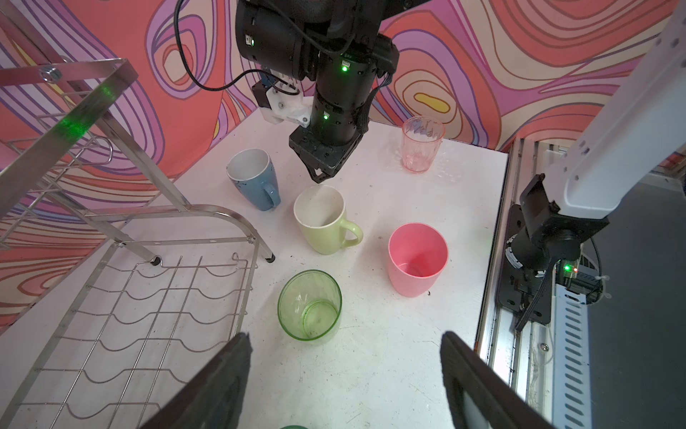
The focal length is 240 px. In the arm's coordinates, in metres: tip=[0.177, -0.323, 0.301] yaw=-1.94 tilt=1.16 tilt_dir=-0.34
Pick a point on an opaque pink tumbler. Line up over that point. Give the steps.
Opaque pink tumbler: at (418, 246)
Going straight down, the gripper lands at: (360, 402)
Error right in the image ≈ 0.102 m
Error up in the image ≈ 0.180 m
Image right, in the arm's axes = (cos(yaw), sin(yaw)) = (cos(-1.94), sin(-1.94)) = (-0.361, -0.933)
Image up, in the arm's axes = (-sin(yaw), cos(yaw)) = (0.933, -0.361)
Move = error right × image right + error up × image up = 0.102 × (-0.361, -0.933) + 0.180 × (0.933, -0.361) = (0.131, -0.160) m
New position = tip + move = (0.177, -0.323) + (0.131, -0.160) = (0.308, -0.483) m
Length of the move = √(0.131² + (-0.160)²) = 0.207 m
Lined up to begin with (within 0.02 m)? 0.207 ≥ 0.02, so no
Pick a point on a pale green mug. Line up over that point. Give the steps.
Pale green mug: at (334, 224)
Going straight down, the gripper lands at: (360, 402)
Error right in the image ≈ -0.027 m
Error up in the image ≈ 0.203 m
Image right, in the arm's axes = (cos(yaw), sin(yaw)) = (cos(-1.94), sin(-1.94)) = (-0.361, -0.933)
Image up, in the arm's axes = (-sin(yaw), cos(yaw)) = (0.933, -0.361)
Move = error right × image right + error up × image up = -0.027 × (-0.361, -0.933) + 0.203 × (0.933, -0.361) = (0.199, -0.048) m
New position = tip + move = (0.177, -0.323) + (0.199, -0.048) = (0.376, -0.371) m
Length of the move = √(0.199² + (-0.048)²) = 0.205 m
Lined up to begin with (within 0.02 m)? 0.205 ≥ 0.02, so no
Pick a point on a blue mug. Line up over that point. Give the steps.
Blue mug: at (261, 177)
Going straight down, the gripper lands at: (360, 402)
Error right in the image ≈ -0.162 m
Error up in the image ≈ 0.302 m
Image right, in the arm's axes = (cos(yaw), sin(yaw)) = (cos(-1.94), sin(-1.94)) = (-0.361, -0.933)
Image up, in the arm's axes = (-sin(yaw), cos(yaw)) = (0.933, -0.361)
Move = error right × image right + error up × image up = -0.162 × (-0.361, -0.933) + 0.302 × (0.933, -0.361) = (0.340, 0.042) m
New position = tip + move = (0.177, -0.323) + (0.340, 0.042) = (0.517, -0.281) m
Length of the move = √(0.340² + 0.042²) = 0.343 m
Lined up to begin with (within 0.02 m)? 0.343 ≥ 0.02, so no
